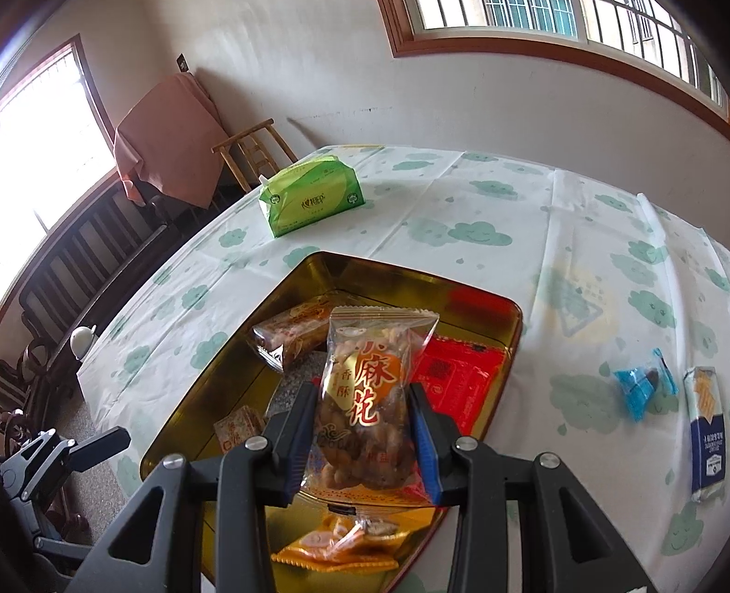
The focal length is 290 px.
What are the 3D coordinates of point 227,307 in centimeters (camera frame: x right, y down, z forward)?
(-15.6, 1.1, 29.9)

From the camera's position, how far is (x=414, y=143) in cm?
116.1

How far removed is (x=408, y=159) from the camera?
471 mm

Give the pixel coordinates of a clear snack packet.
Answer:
(367, 391)

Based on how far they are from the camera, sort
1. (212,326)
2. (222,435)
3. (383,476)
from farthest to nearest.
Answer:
(212,326) → (222,435) → (383,476)

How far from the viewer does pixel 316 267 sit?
0.243m

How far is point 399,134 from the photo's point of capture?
3.846ft

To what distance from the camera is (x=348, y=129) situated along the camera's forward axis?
51.24 inches

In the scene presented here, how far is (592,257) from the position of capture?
23.0cm

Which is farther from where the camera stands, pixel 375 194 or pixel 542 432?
pixel 375 194

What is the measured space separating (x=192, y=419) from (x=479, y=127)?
123.7 cm

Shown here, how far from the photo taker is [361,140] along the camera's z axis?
1310 millimetres

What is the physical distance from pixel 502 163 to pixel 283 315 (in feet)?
1.414

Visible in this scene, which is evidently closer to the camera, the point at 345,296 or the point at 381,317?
the point at 381,317

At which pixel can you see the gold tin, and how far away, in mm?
[320, 271], 245 mm

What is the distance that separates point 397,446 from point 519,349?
14.3cm

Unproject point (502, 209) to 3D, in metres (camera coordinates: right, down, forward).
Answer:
(0.171, -0.110, 0.313)

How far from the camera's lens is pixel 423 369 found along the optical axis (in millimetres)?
182

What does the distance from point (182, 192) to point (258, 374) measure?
2120mm
